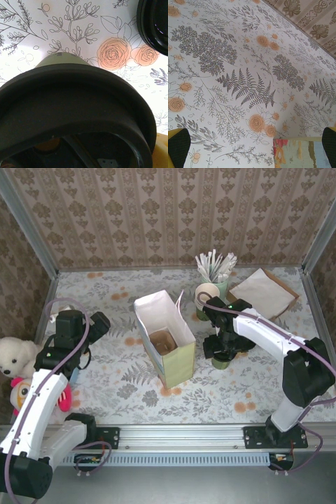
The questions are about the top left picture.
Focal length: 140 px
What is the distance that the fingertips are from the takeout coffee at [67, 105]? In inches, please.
1.9in.
